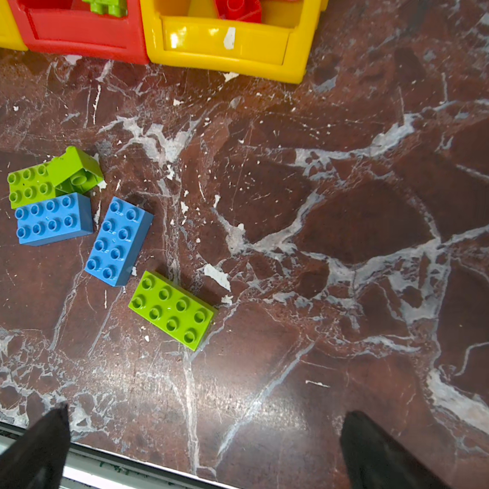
Q: If you stood behind the camera looking the way it points, which hand would be on the side of the blue brick at pixel [125, 227]: left or right?
A: left
Q: Would a line sliding down from the top of the photo reach the blue brick at pixel [125, 227] before the small green brick at pixel [182, 316]?
A: yes
Q: If the items were numbered upward starting from the bottom of the picture, which of the small green brick at pixel [182, 316] or the blue brick at pixel [125, 227] gets the larger number?
A: the blue brick
